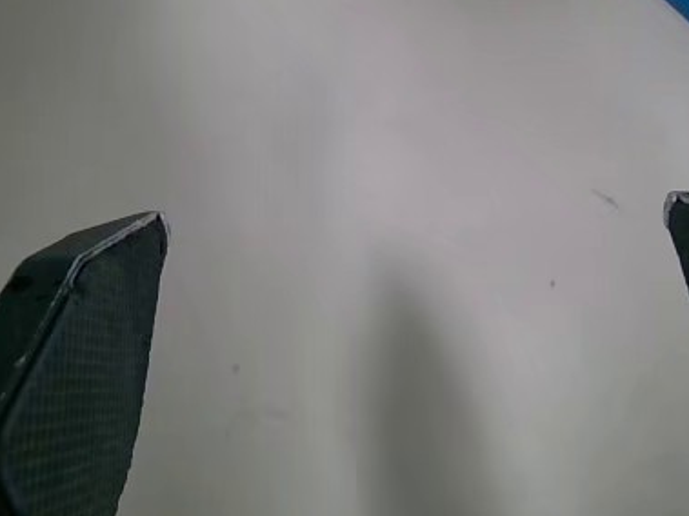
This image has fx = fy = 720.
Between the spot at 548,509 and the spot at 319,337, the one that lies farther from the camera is the spot at 319,337.
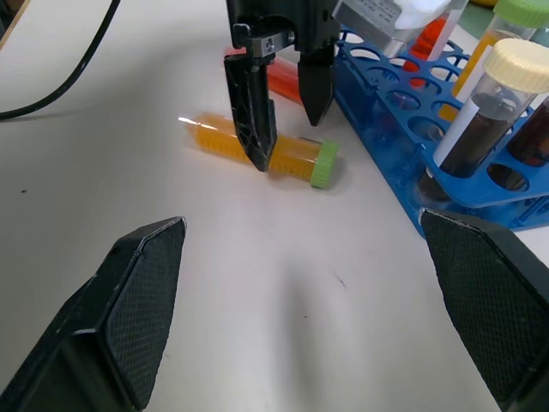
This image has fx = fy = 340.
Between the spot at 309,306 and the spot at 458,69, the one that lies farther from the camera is the spot at 458,69.
